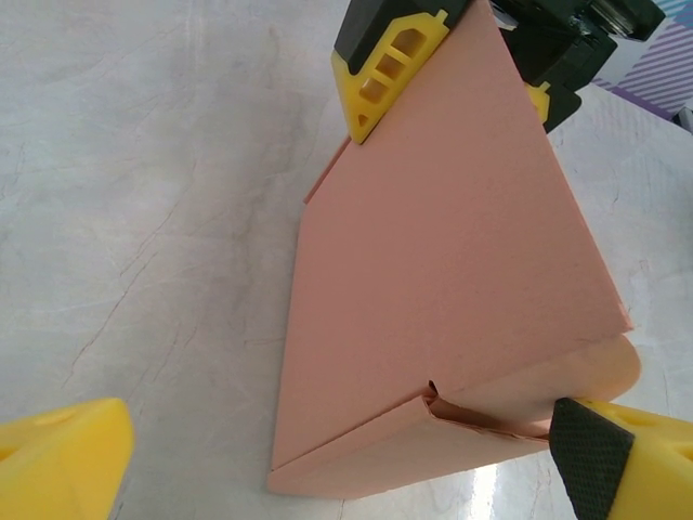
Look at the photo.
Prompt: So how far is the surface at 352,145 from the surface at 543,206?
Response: Straight-line distance, the surface at 352,145 to the surface at 543,206: 12.2 centimetres.

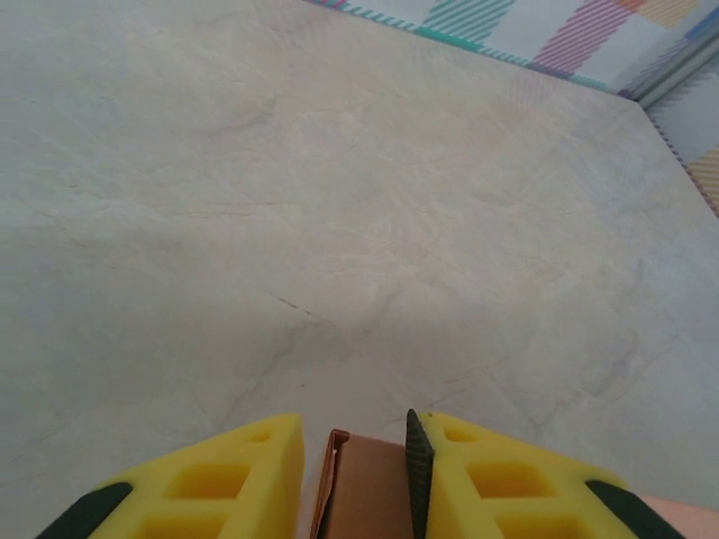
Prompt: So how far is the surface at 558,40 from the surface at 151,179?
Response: Straight-line distance, the surface at 558,40 to the surface at 151,179: 50.7 centimetres.

